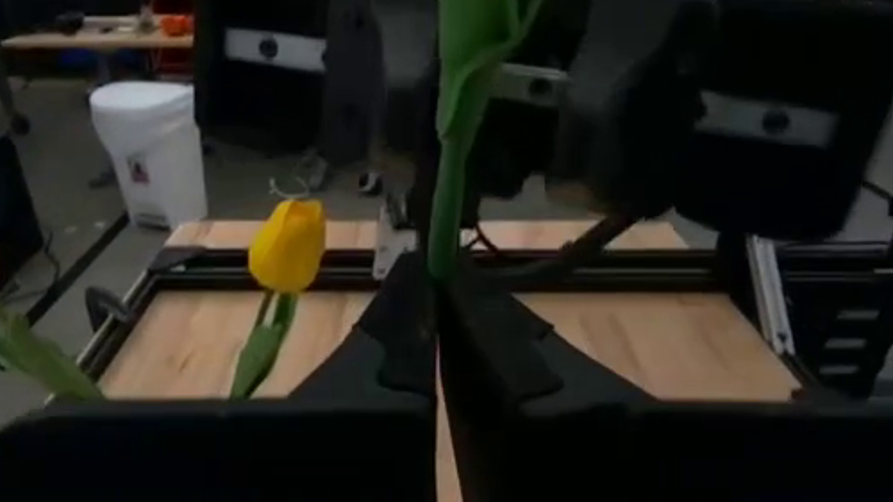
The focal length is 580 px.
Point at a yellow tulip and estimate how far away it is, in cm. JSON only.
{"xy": [286, 251], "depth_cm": 25.8}
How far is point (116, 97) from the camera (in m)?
2.308
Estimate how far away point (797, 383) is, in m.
0.576
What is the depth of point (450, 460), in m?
0.504
